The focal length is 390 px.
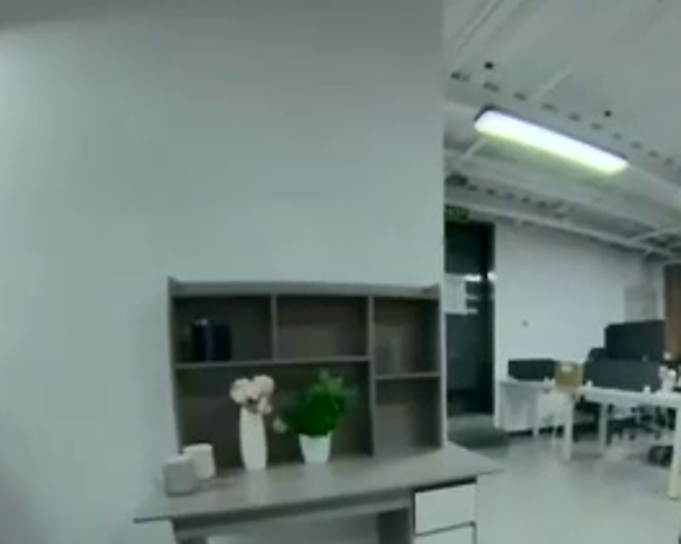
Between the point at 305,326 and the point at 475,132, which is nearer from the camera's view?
the point at 305,326

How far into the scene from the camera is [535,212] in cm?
427.2

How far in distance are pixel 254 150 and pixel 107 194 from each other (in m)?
0.508

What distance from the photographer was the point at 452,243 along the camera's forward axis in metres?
4.370

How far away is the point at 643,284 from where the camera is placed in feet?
15.413

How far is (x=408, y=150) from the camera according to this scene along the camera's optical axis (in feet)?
5.205

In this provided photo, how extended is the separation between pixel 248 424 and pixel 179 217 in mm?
719

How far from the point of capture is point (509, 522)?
5.932ft

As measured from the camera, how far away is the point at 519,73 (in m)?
2.406

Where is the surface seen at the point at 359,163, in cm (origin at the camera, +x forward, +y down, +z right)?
(153.4, -40.3, 6.4)

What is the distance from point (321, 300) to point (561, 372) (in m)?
2.734

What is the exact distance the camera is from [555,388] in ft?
10.195

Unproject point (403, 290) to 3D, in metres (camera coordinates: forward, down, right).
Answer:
(1.355, 0.057, 0.213)

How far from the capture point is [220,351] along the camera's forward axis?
47.50 inches

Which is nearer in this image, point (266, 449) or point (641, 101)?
point (266, 449)

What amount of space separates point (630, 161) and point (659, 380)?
6.163ft

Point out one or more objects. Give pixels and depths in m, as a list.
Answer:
- desk [305, 493]: 0.872 m
